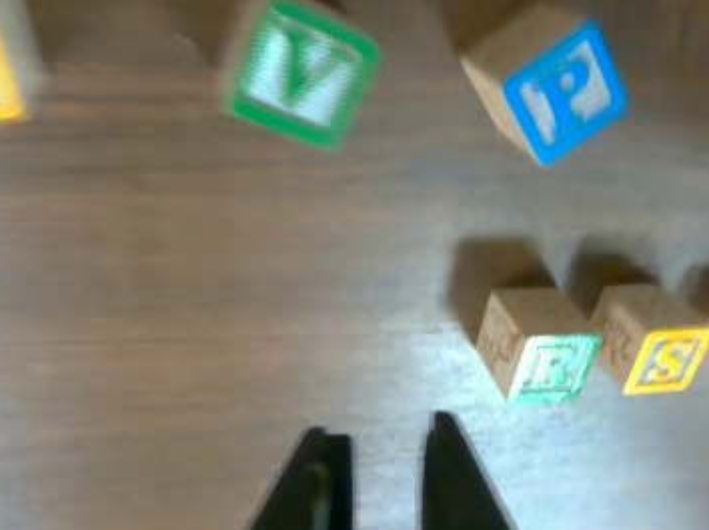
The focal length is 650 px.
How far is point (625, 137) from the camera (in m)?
0.23
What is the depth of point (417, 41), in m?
0.19
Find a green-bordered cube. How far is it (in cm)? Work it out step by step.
Position in the image: (303, 59)
Endpoints: (273, 128), (322, 6)
Size in pixels = sqrt((322 - 273)**2 + (128 - 6)**2) = 131 px
True size ~ 3.2 cm
Distance = focal length * true size / size in pixels = 650 * 3.2 / 131 = 15.9 cm
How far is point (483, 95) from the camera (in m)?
0.20
